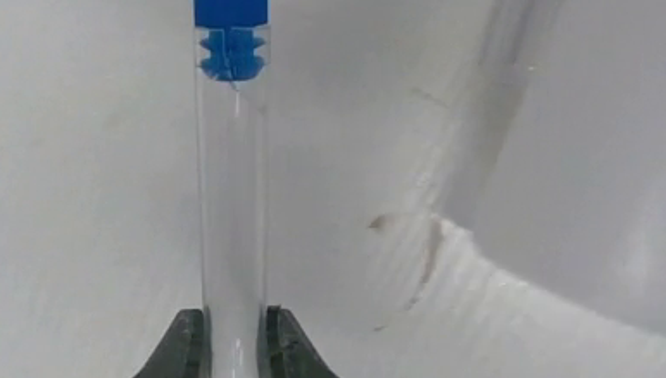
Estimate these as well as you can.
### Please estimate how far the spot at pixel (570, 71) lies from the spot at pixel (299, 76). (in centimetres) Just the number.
7

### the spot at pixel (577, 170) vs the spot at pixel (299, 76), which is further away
spot at pixel (299, 76)

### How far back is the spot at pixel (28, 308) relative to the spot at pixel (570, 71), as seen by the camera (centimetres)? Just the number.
4

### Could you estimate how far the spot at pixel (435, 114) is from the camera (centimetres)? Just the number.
20

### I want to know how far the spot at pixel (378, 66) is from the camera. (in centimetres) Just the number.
20

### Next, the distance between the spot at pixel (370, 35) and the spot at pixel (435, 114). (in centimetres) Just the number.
3

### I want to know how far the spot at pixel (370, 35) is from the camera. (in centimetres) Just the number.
20

